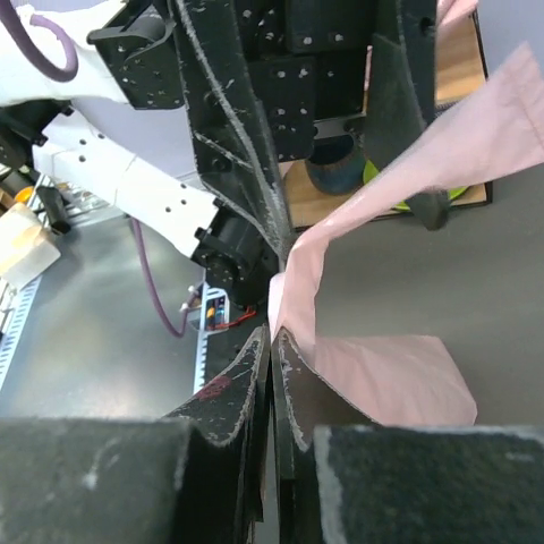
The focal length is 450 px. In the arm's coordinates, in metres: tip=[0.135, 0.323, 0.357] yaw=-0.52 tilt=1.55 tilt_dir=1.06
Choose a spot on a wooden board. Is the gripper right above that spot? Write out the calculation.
Wooden board: at (460, 73)
Spot straight below the gripper: (391, 519)
Gap right in the image ≈ 0.153 m
Gap up in the image ≈ 0.388 m
Image right, in the arm's axes = (cos(yaw), sin(yaw)) = (cos(-0.52), sin(-0.52)) = (0.868, -0.497)
Image up, in the arm's axes = (-sin(yaw), cos(yaw)) = (0.497, 0.868)
Move = gap right × image right + gap up × image up = 0.153 × (0.868, -0.497) + 0.388 × (0.497, 0.868) = (0.326, 0.261) m
Goal = tip + move = (0.135, 0.323) + (0.326, 0.261) = (0.461, 0.584) m
Length of the move = √(0.326² + 0.261²) = 0.418 m
Lined up (within 0.02 m)? 0.418 ≥ 0.02, so no
